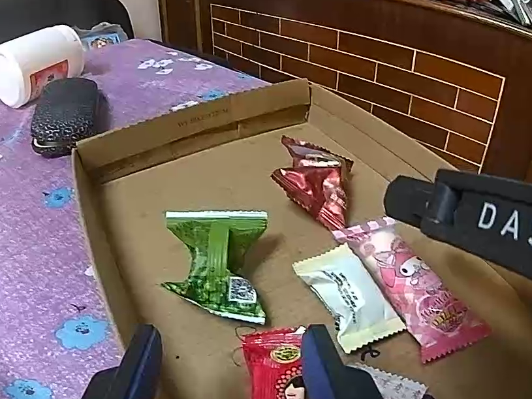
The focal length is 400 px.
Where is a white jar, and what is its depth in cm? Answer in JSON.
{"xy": [36, 65], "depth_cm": 41.6}
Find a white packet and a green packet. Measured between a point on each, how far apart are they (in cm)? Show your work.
White packet: pixel (348, 296), depth ≈ 17.7 cm
Green packet: pixel (218, 261), depth ≈ 18.3 cm
Difference in the image plane ≈ 6.2 cm
Depth difference = 18.3 - 17.7 = 0.6 cm
Distance = sqrt(difference in the image plane^2 + depth difference^2) = sqrt(6.2^2 + 0.6^2) = 6.2 cm
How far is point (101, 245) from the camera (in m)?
0.213
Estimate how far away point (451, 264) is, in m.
0.213
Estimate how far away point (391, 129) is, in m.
0.265
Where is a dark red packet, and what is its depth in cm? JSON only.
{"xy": [315, 181], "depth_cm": 23.5}
